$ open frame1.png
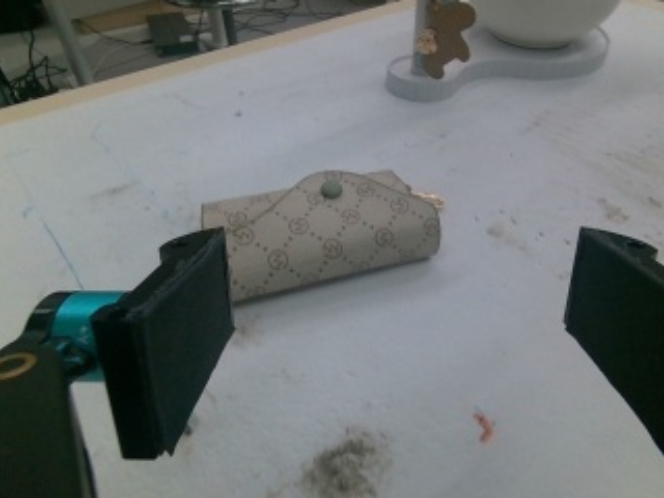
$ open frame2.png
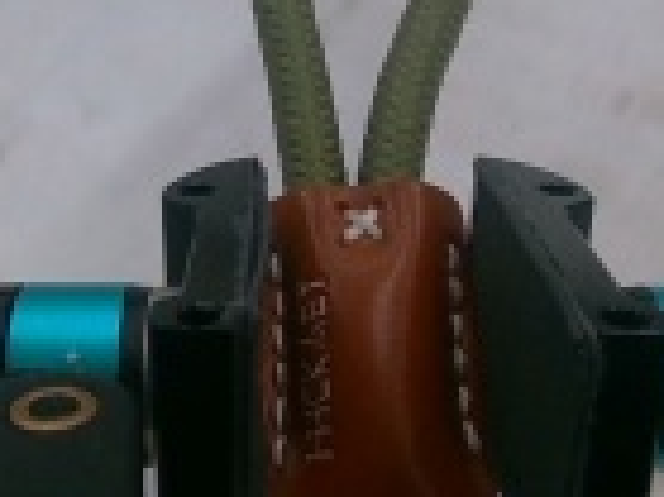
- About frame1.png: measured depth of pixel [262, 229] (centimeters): 20.2
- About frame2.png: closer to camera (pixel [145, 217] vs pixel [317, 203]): pixel [317, 203]
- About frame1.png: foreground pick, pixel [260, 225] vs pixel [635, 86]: pixel [260, 225]
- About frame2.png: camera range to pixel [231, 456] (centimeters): 8.0
